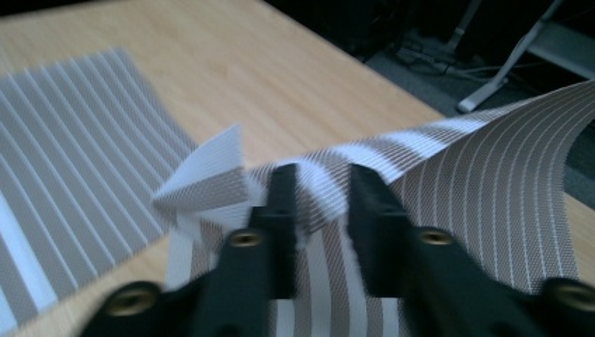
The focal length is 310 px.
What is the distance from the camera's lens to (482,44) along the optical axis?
157.6cm

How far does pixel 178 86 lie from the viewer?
352 millimetres

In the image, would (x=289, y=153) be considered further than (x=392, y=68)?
No

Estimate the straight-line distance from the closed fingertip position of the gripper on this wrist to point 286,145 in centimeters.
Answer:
21.1

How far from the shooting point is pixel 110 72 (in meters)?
0.35

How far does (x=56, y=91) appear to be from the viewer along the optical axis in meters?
0.32

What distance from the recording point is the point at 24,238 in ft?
0.73

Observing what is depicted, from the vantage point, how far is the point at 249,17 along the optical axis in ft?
1.57

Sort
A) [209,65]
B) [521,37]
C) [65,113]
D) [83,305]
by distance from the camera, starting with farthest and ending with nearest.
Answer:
[521,37] → [209,65] → [65,113] → [83,305]

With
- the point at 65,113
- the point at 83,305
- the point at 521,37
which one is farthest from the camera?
the point at 521,37

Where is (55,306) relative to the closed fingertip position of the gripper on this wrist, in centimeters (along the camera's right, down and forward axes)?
(-16.8, 8.5, 8.8)

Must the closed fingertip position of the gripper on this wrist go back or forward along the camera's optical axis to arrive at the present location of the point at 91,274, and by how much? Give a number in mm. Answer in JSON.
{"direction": "forward", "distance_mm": 103}

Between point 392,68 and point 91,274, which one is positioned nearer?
point 91,274

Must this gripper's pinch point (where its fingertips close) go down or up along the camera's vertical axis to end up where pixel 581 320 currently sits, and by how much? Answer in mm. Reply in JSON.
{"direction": "down", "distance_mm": 18}

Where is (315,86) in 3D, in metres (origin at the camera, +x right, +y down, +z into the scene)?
(0.023, -0.105, 0.392)

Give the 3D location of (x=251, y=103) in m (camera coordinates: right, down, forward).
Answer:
(-0.052, -0.075, 0.353)

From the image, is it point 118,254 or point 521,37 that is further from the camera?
point 521,37

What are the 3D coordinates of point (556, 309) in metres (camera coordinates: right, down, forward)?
(0.046, 0.025, 0.054)

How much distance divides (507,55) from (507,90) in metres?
0.18

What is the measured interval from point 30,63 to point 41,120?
10.2cm

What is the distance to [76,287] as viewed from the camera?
0.21 m

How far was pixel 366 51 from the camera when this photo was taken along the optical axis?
158.1 cm

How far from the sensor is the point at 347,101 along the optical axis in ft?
1.26

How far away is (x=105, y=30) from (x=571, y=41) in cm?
177.4

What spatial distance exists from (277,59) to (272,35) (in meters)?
0.06

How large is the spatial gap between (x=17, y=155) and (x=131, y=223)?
0.409 feet

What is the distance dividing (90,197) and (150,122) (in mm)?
94
